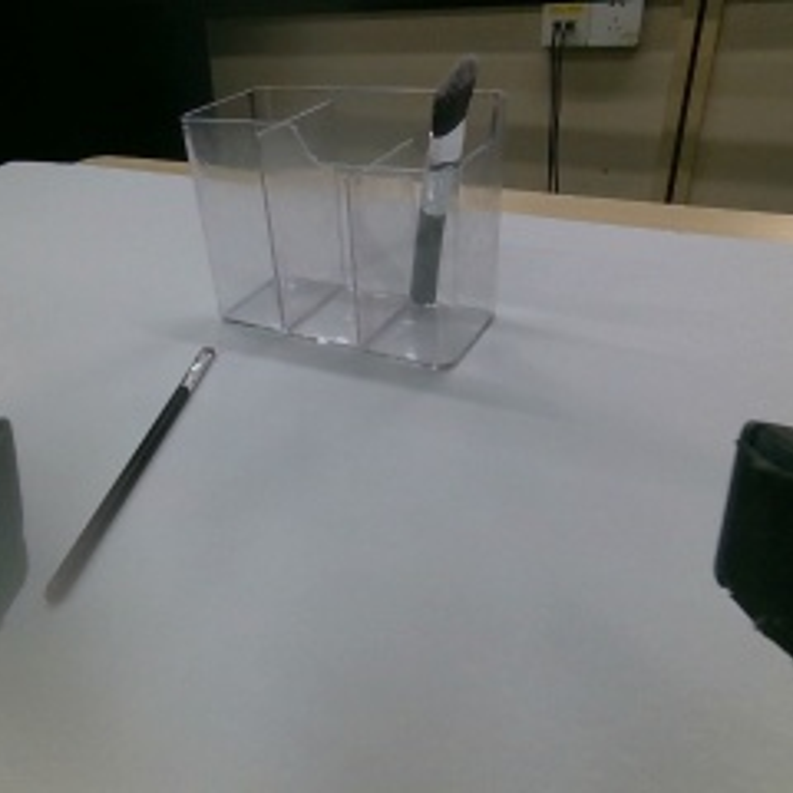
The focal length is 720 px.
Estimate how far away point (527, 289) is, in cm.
35.6
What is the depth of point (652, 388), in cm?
27.7
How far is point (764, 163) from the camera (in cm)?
130.2
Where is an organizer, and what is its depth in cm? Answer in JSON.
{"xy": [305, 156], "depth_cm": 28.2}
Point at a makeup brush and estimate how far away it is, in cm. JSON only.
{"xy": [457, 90], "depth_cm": 22.8}
